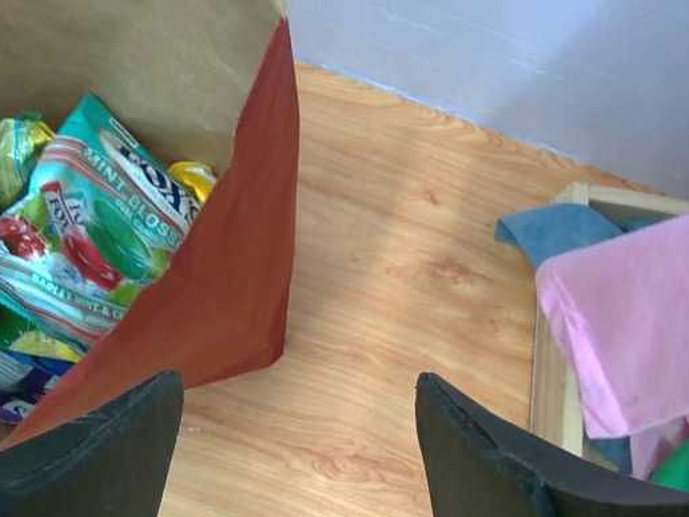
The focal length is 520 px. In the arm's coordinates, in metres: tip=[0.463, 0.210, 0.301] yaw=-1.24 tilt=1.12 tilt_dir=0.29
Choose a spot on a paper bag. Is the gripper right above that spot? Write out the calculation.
Paper bag: pixel (194, 74)
Where the gripper would land: (281, 427)
Gap right in the image ≈ -0.056 m
Gap up in the image ≈ 0.185 m
Image right, in the arm's axes = (cos(yaw), sin(yaw)) = (cos(-1.24), sin(-1.24)) = (0.325, -0.946)
Image up, in the arm's axes = (-sin(yaw), cos(yaw)) = (0.946, 0.325)
Move = gap right × image right + gap up × image up = -0.056 × (0.325, -0.946) + 0.185 × (0.946, 0.325) = (0.157, 0.113) m
New position = tip + move = (0.463, 0.210) + (0.157, 0.113) = (0.620, 0.323) m
Length of the move = √(0.157² + 0.113²) = 0.193 m
Lined up (within 0.02 m)? 0.193 ≥ 0.02, so no
